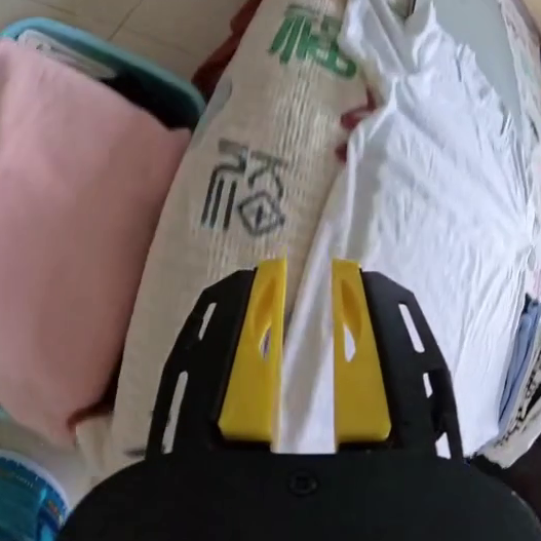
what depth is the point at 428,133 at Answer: roughly 34.5 centimeters
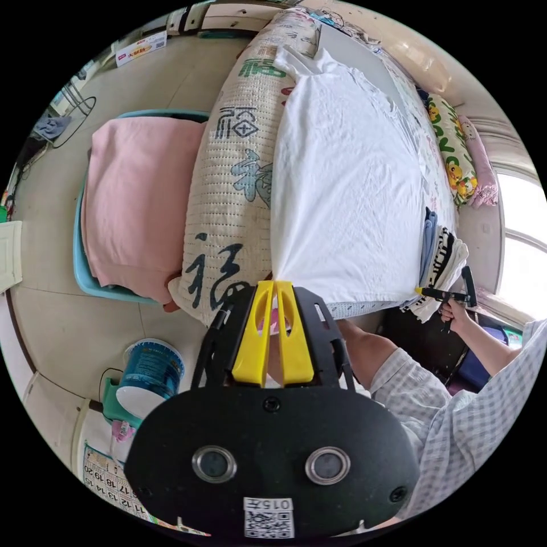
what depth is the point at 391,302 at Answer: roughly 44.6 centimeters
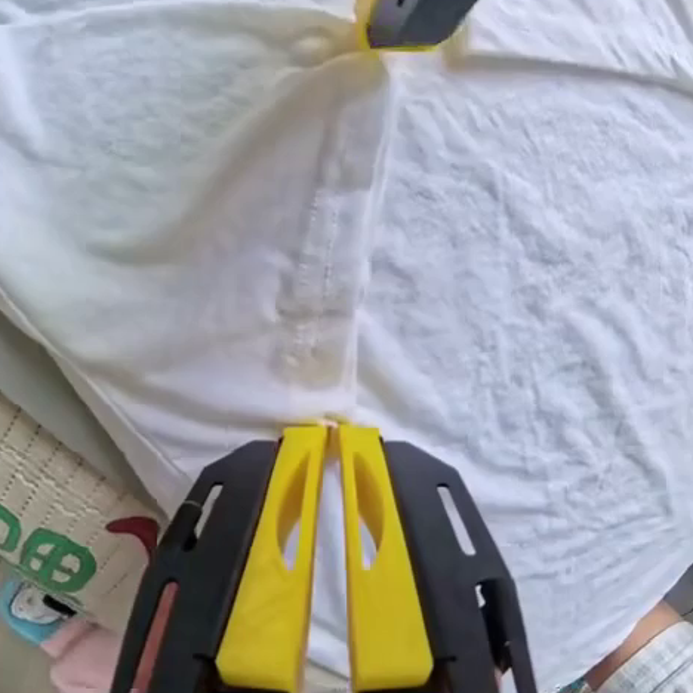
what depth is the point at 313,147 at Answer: roughly 18.0 centimeters
